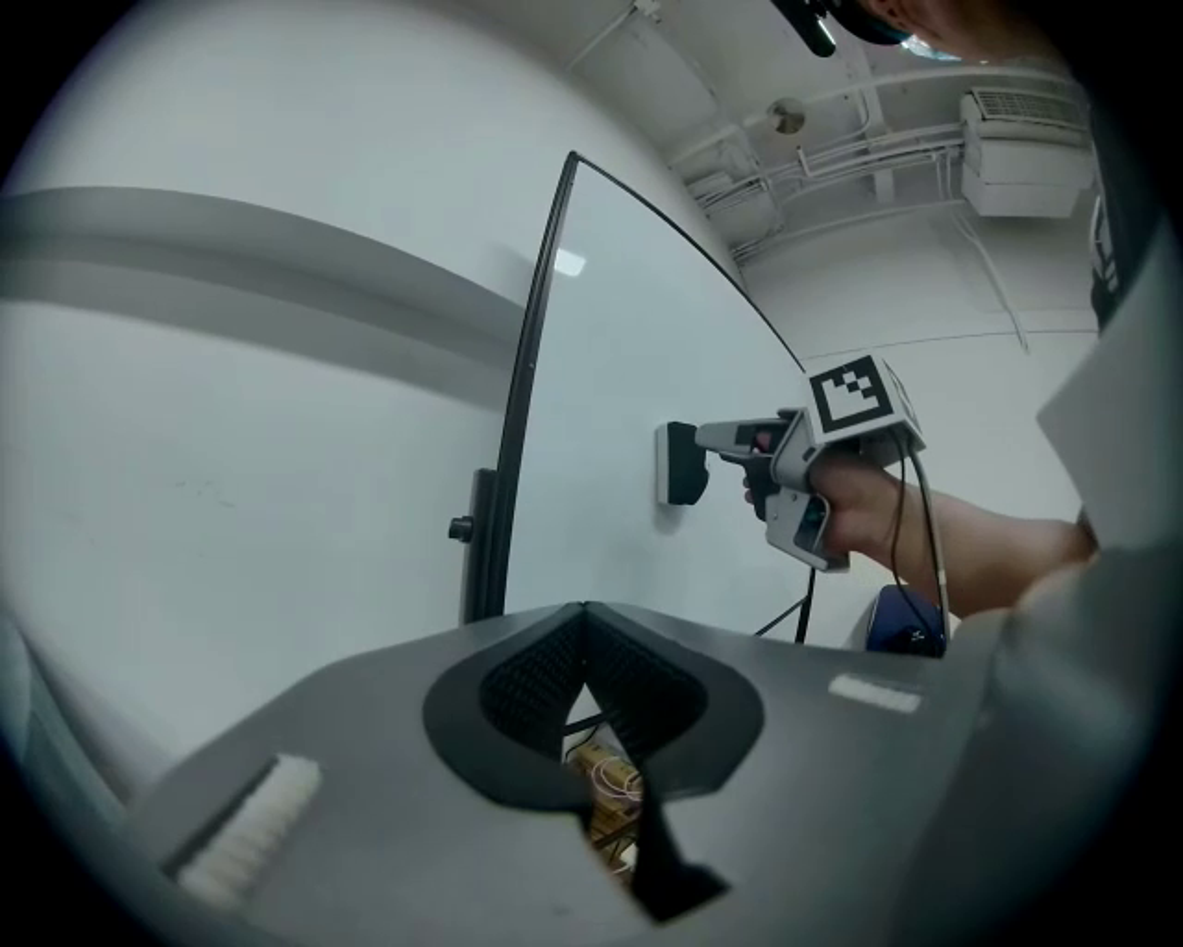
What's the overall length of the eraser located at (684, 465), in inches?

4.5 in

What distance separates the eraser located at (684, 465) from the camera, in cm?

36.7 cm

